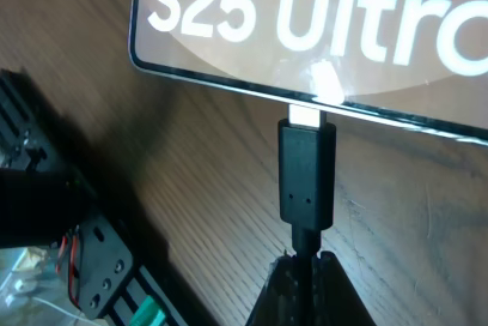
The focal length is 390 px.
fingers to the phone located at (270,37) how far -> 2.3 in in a straight line.
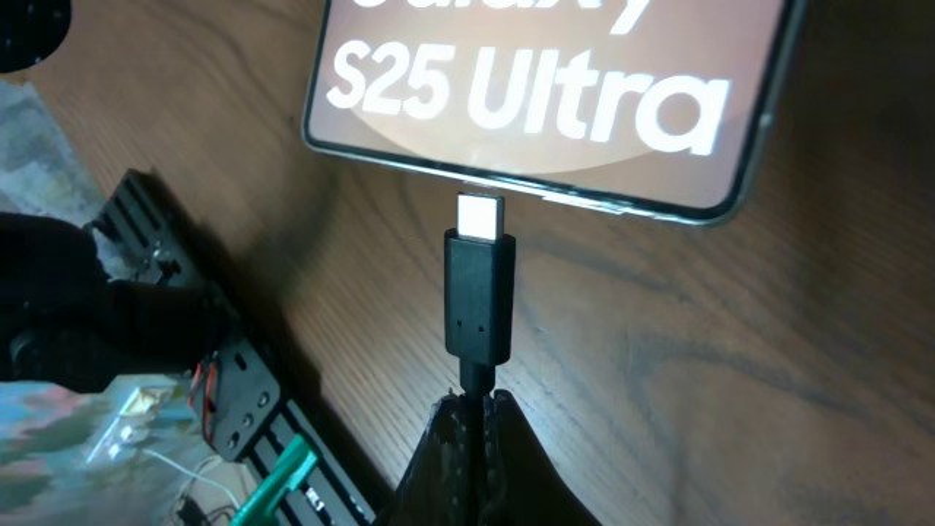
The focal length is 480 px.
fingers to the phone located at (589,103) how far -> 2.6 in in a straight line.
